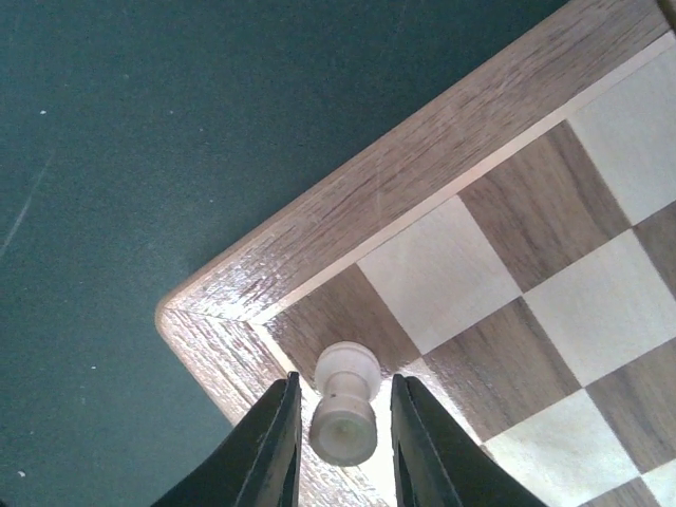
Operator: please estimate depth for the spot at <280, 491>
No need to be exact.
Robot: 76 mm
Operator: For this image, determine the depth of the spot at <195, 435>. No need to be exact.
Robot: 145 mm
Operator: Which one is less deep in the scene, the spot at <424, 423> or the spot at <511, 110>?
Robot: The spot at <424, 423>
